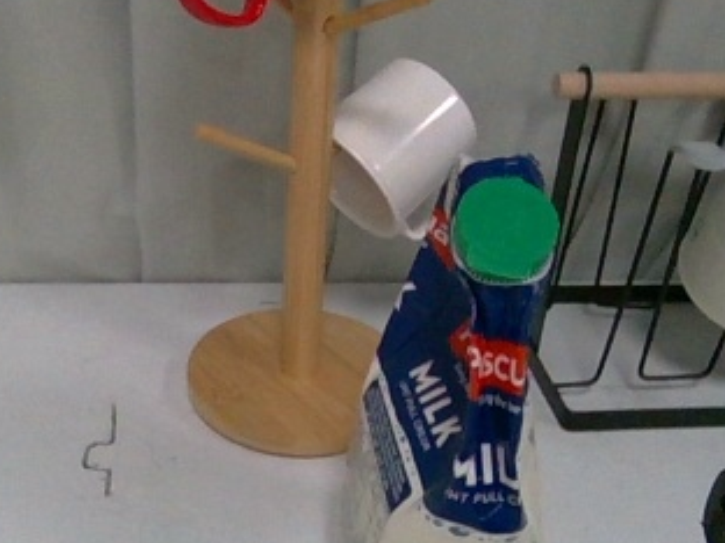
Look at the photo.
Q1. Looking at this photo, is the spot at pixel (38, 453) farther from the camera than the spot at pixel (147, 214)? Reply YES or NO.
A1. NO

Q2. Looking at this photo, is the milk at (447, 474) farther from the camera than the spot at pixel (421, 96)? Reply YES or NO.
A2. NO

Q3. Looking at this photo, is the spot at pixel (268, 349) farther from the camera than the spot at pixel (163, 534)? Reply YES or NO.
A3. YES

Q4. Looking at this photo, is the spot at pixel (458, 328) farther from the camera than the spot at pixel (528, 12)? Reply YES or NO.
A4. NO

